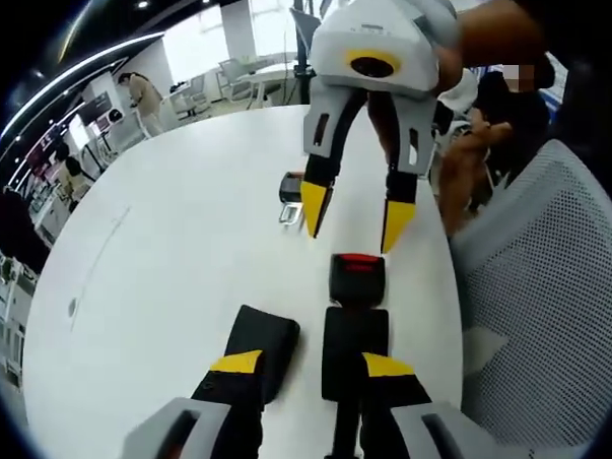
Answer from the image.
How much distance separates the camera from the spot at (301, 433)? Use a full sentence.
The distance from the camera to the spot at (301, 433) is 0.12 m.
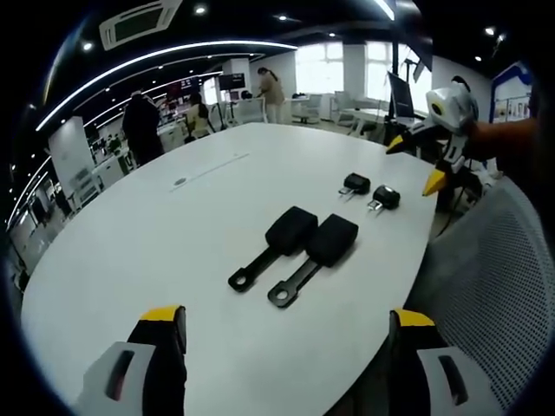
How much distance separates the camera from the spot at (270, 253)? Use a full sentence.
The distance from the camera to the spot at (270, 253) is 0.26 m.
